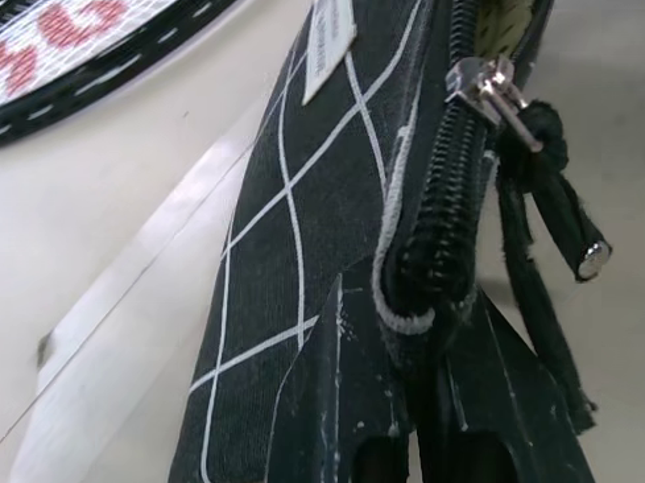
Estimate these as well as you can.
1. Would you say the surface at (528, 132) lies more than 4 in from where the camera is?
no
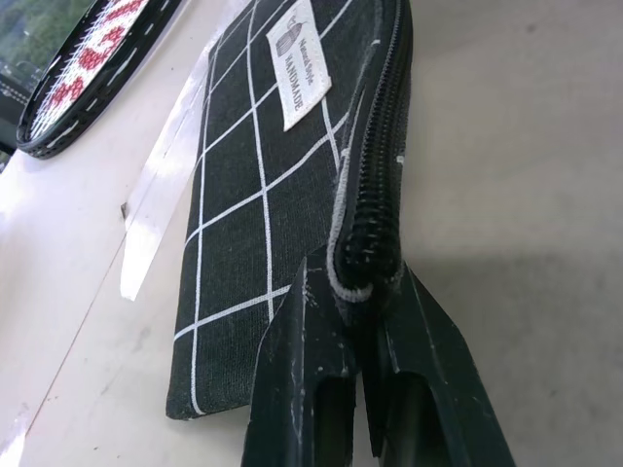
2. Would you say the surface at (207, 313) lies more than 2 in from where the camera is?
yes
